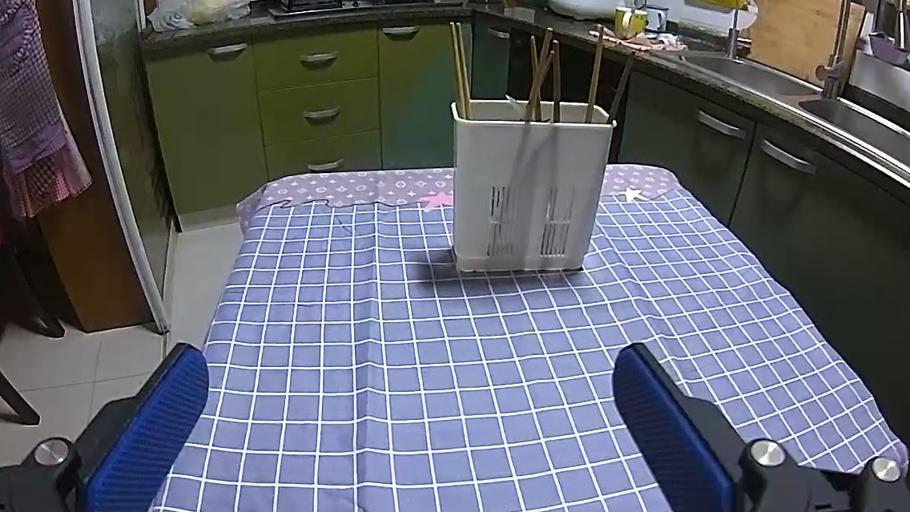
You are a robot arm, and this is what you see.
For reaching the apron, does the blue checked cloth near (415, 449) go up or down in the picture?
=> up
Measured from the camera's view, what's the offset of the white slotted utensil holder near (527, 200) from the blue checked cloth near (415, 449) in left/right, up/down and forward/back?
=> right 0.104 metres, up 0.173 metres, forward 0.133 metres
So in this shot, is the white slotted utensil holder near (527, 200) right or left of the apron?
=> right
